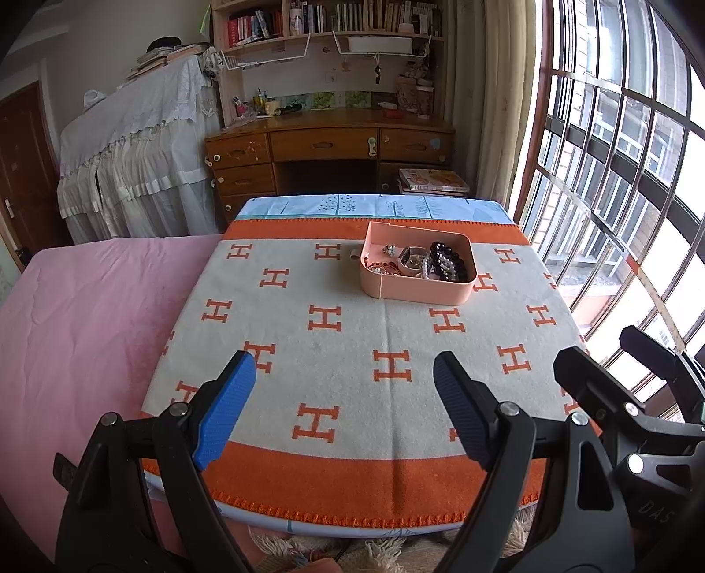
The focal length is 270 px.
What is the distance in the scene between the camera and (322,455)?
246mm

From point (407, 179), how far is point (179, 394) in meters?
0.969

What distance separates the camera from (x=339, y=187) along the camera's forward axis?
4.672 feet

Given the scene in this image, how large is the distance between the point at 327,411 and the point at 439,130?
118.4cm

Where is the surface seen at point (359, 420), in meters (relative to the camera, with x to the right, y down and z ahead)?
(0.015, 0.160, 0.275)

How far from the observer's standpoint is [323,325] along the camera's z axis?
1.231ft

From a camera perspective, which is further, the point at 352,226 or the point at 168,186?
the point at 168,186

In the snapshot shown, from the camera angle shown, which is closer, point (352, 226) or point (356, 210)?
point (352, 226)

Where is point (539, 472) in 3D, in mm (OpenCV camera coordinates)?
(226, 229, 193)

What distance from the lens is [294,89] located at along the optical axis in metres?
1.376

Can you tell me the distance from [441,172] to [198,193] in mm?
1232

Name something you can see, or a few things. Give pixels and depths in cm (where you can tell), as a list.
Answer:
- pink bed (88, 318)
- white covered cabinet (141, 168): 108.9 cm
- wooden desk (326, 150): 114.6 cm
- black bead bracelet (447, 260)
- pink tray (414, 294): 38.9 cm
- barred window (617, 199)

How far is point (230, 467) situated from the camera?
22.9 centimetres

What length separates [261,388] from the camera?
30.5 centimetres

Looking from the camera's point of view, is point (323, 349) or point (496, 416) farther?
point (323, 349)

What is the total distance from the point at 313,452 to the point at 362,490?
0.068 m

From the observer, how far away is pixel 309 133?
3.590 feet

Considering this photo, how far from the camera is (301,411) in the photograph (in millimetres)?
284
